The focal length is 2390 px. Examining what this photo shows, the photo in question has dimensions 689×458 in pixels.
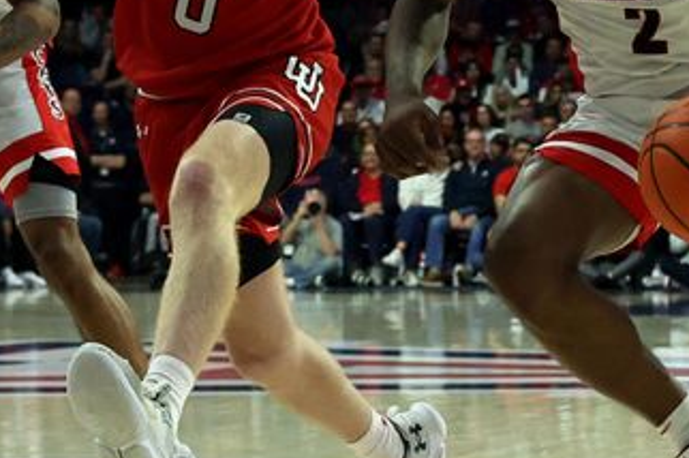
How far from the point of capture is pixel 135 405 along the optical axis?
14.4ft

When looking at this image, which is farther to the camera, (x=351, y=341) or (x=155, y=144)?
(x=351, y=341)

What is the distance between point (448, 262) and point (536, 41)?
8.51 feet

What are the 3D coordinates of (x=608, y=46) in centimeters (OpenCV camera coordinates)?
(56, -38, 501)

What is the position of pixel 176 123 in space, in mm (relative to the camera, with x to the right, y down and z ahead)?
(-388, -245, 5538)

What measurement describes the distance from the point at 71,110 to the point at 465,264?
3425 millimetres

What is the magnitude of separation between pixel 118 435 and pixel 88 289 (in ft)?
6.06

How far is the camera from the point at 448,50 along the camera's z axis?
2093 centimetres

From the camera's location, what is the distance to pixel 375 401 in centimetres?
897

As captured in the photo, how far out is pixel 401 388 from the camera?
9525mm

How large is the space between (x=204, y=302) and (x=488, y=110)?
13438 millimetres

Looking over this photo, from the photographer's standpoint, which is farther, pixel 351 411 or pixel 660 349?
pixel 660 349

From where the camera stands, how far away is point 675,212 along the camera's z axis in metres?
4.39

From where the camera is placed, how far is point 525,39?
20.6 meters

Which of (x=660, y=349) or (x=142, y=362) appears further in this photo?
(x=660, y=349)

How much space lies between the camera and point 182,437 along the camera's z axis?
7885mm

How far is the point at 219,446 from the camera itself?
753 cm

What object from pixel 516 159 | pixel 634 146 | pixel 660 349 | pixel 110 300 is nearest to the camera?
pixel 634 146

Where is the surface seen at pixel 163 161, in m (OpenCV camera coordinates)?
(-0.42, -0.16, 5.58)

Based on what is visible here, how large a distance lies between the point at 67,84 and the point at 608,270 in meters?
5.16

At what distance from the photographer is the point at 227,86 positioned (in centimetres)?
548

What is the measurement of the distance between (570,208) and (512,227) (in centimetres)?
13

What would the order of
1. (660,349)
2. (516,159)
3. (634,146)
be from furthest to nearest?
(516,159) > (660,349) > (634,146)
